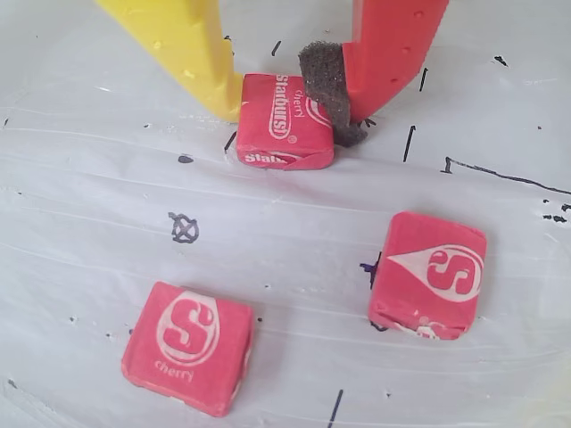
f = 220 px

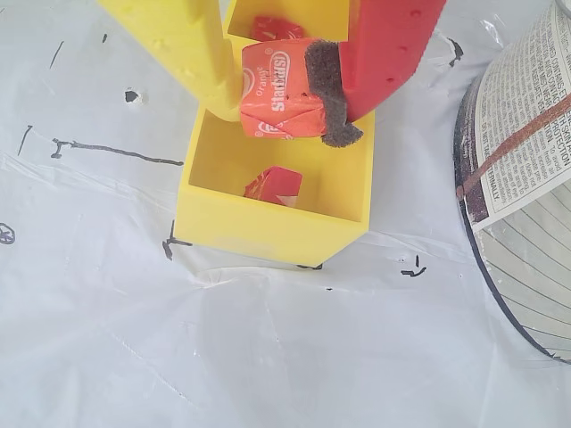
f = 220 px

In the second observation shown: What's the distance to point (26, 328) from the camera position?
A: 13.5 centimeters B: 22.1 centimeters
A: 13.5 centimeters
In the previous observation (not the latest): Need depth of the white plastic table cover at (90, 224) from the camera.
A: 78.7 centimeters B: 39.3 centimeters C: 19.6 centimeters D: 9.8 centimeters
D: 9.8 centimeters
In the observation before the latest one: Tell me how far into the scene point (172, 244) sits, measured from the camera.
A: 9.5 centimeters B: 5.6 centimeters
A: 9.5 centimeters
